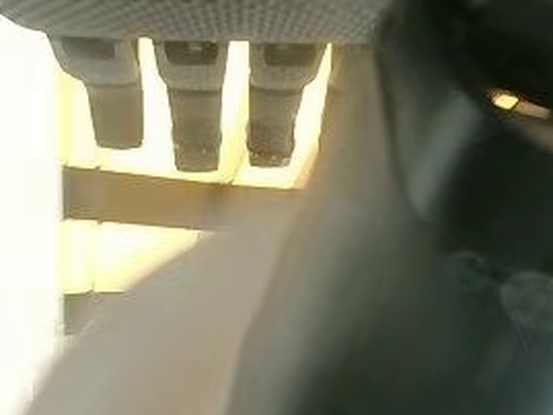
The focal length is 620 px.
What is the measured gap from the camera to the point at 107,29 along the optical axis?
3.21 inches

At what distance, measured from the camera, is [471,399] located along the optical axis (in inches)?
2.47

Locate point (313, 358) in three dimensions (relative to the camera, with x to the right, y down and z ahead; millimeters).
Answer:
(4, 16, 67)

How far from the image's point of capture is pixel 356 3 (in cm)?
7.2

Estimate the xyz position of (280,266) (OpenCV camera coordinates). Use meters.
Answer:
(0.000, 0.007, 0.073)

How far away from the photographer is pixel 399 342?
63mm

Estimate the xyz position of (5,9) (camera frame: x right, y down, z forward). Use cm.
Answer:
(-3.2, -2.3, 7.4)

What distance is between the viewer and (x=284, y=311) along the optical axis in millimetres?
71

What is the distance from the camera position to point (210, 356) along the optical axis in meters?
0.127

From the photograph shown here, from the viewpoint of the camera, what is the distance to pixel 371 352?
0.064 metres

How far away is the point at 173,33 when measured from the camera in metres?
0.084

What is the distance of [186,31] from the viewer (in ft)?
0.271

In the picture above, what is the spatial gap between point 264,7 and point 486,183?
0.035m
